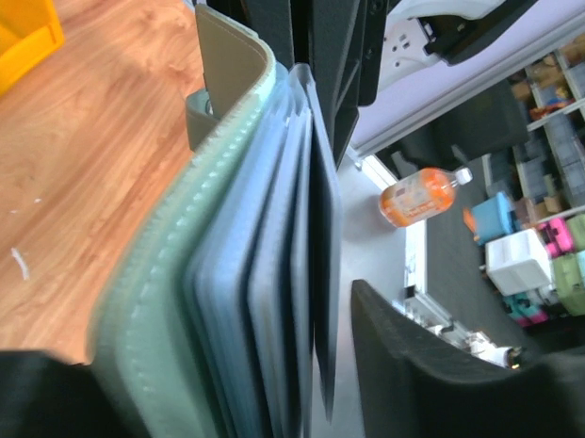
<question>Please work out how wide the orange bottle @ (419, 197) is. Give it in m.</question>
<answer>0.103</answer>
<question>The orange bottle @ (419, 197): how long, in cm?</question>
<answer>21.0</answer>
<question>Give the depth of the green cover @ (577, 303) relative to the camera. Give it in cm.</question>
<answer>372.7</answer>
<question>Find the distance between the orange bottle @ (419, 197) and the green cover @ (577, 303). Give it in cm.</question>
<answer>371.3</answer>
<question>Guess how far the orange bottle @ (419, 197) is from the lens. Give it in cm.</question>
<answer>90.9</answer>
